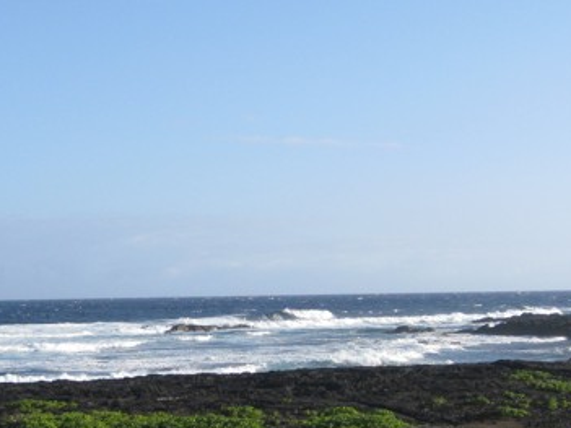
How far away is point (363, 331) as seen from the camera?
227 feet

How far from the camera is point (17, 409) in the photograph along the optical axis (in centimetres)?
2586

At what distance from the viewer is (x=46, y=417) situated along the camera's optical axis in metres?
23.3

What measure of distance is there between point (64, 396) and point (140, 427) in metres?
6.82

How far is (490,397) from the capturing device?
92.2 feet

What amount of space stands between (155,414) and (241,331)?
45.4 meters

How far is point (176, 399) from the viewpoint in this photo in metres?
28.3

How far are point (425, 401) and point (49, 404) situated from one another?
28.2 feet

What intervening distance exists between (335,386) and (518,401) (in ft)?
15.9

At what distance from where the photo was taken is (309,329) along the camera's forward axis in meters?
72.8

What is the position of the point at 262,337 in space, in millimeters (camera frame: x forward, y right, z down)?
(63169, -1210, 6575)

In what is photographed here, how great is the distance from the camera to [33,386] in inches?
1195

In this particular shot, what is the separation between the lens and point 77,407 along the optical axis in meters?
26.4

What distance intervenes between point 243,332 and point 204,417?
150 feet

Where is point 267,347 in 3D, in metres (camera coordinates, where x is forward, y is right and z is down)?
(54.43, -0.82, 6.11)

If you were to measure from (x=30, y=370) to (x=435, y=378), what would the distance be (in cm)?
1586

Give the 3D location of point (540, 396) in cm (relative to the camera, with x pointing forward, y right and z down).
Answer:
(2851, 599, 431)

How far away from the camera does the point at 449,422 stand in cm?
2494

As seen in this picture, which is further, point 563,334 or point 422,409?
point 563,334
